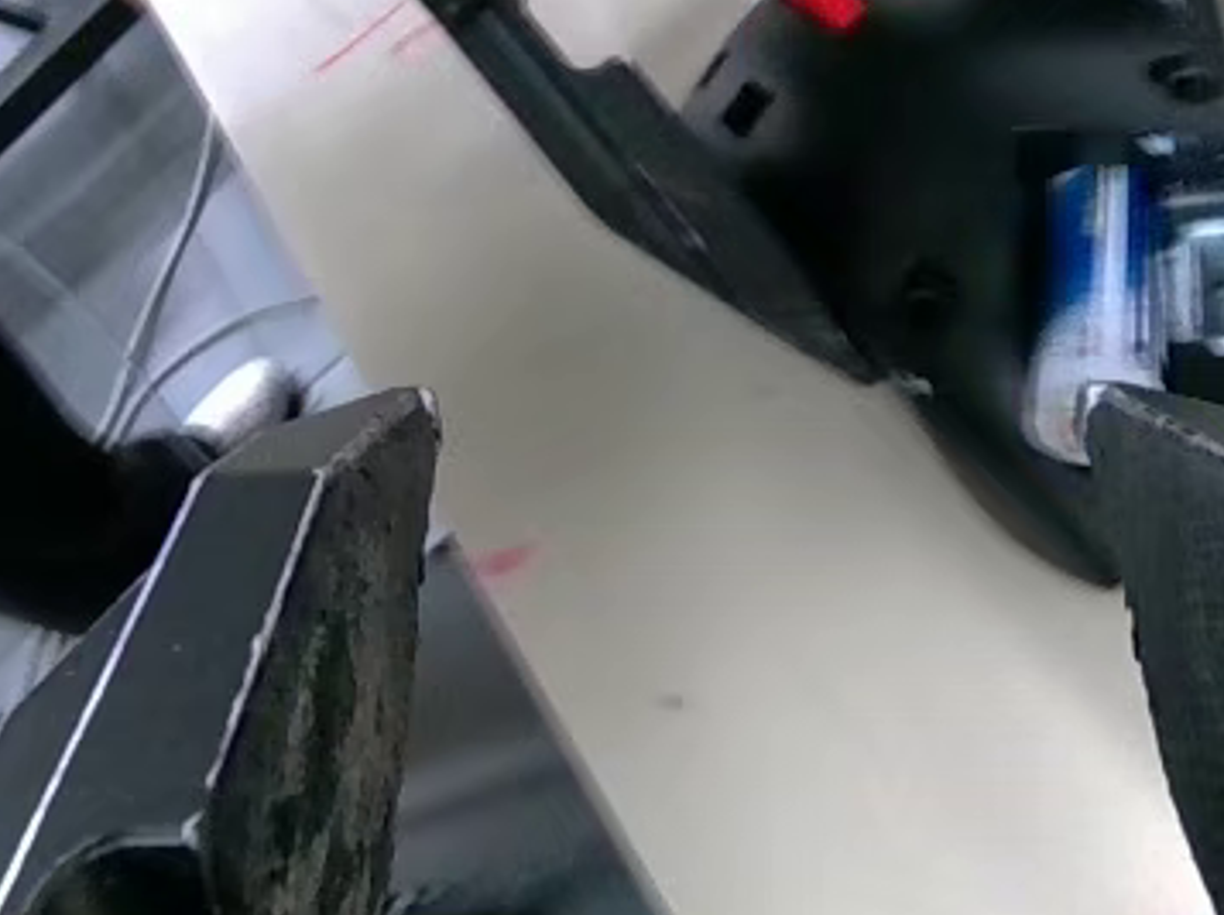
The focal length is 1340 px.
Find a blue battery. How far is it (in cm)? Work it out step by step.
Location: (1095, 340)
Edge pixels: (1052, 309), (1157, 322)
Size in pixels = √((1157 − 1052)² + (322 − 309)²) = 106 px
Real size ≈ 1.2 cm
Distance = focal length × real size / size in pixels = 1340 × 1.2 / 106 = 15.2 cm
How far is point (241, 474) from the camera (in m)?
0.078
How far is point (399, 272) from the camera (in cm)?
23.8
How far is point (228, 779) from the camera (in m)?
0.060
